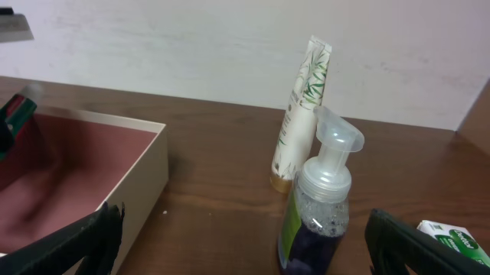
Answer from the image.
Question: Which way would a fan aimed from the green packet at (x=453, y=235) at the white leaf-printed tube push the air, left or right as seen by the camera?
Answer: left

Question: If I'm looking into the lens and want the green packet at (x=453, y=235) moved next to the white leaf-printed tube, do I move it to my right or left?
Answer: right

